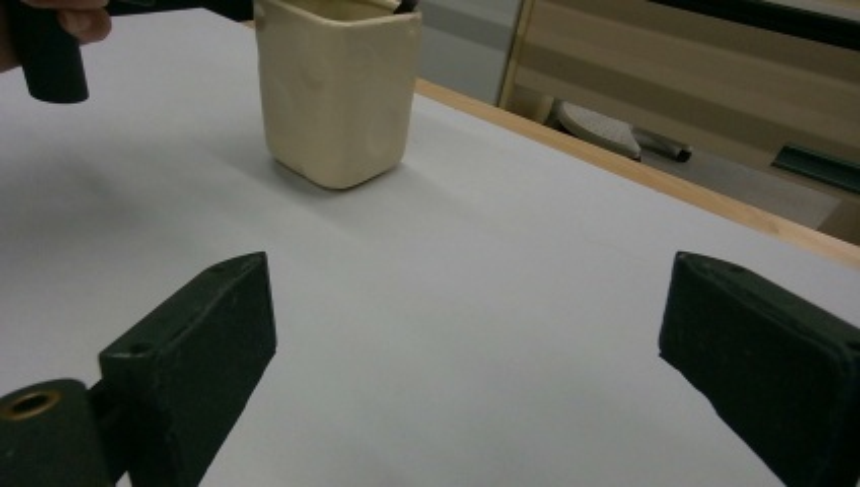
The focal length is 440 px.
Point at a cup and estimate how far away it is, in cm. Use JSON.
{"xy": [339, 96], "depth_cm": 24.7}
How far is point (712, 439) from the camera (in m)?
0.190
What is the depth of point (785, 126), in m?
1.107
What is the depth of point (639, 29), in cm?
118.7
